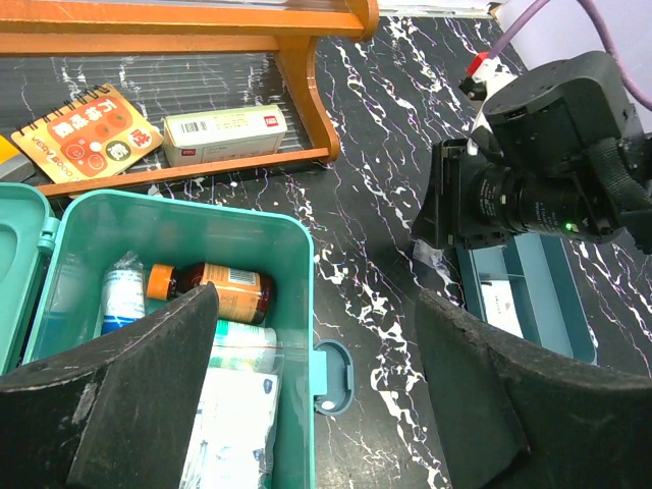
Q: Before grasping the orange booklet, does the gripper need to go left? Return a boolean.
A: True
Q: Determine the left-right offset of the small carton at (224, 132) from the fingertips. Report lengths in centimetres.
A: 8.8 cm to the left
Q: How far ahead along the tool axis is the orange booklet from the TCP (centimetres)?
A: 24.4 cm
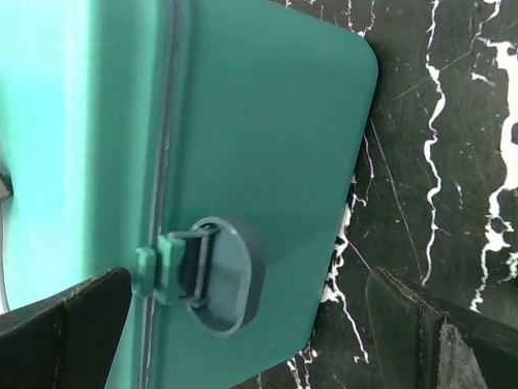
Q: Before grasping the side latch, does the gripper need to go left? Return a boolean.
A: True
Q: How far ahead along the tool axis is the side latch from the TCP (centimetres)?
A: 1.0 cm
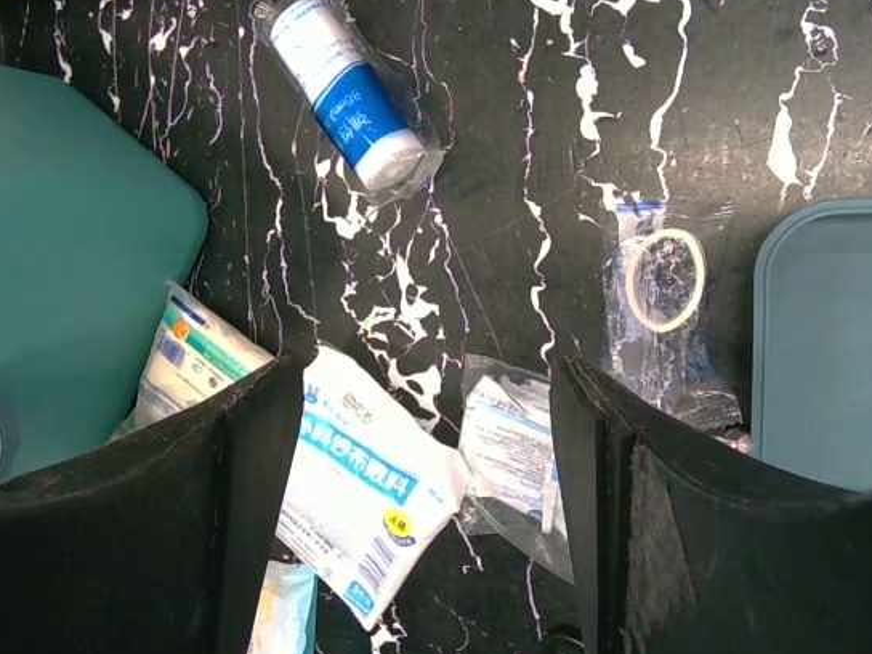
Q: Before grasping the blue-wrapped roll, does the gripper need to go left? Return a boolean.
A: True
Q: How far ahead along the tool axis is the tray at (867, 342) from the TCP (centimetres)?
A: 3.9 cm
